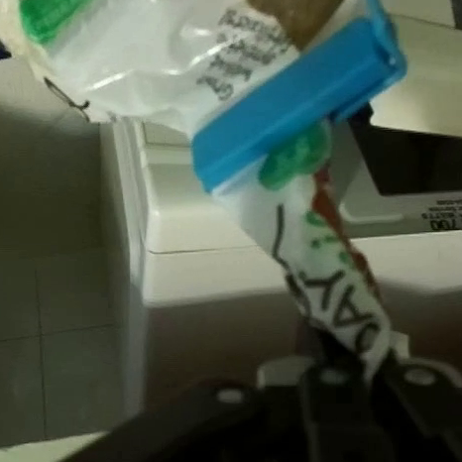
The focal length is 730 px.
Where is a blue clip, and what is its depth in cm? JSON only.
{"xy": [349, 68], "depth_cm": 13.0}
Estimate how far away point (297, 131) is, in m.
0.14
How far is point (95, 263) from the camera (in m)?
0.70
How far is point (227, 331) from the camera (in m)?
0.39
